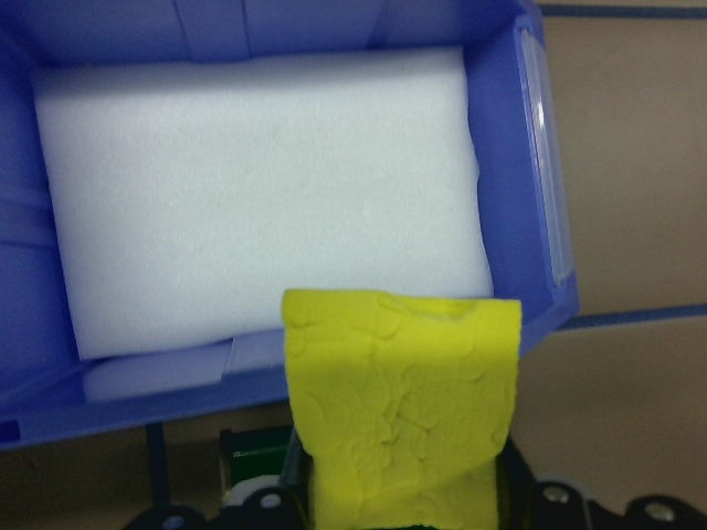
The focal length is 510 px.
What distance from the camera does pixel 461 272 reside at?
1.068ft

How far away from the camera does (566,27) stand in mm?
377

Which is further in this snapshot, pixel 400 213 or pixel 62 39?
pixel 400 213

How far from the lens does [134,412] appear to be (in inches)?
7.75

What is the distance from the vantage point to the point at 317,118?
30.6 cm

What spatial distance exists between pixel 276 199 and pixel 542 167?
15.4cm

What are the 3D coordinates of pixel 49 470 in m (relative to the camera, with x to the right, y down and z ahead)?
(-0.191, 0.127, 0.314)

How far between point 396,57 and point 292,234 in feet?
0.414

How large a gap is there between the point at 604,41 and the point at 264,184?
281mm

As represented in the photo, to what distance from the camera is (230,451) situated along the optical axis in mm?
269

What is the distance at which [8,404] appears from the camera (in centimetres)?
20.9

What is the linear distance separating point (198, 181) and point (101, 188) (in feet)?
0.172

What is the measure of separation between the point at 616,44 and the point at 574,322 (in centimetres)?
21.3

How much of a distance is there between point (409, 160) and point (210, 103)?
122mm

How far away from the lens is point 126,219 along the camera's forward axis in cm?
28.8

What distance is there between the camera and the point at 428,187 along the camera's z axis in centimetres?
32.0

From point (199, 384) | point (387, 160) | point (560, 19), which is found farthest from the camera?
point (560, 19)

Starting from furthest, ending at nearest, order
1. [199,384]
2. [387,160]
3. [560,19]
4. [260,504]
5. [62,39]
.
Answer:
[560,19] → [387,160] → [62,39] → [199,384] → [260,504]

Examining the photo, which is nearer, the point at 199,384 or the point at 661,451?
the point at 199,384

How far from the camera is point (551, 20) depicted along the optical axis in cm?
37.6

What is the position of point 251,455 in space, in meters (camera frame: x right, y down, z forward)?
(-0.056, 0.100, 0.269)

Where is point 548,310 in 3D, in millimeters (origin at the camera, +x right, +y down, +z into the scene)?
(101, 24, 271)

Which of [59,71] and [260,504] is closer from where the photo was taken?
[260,504]
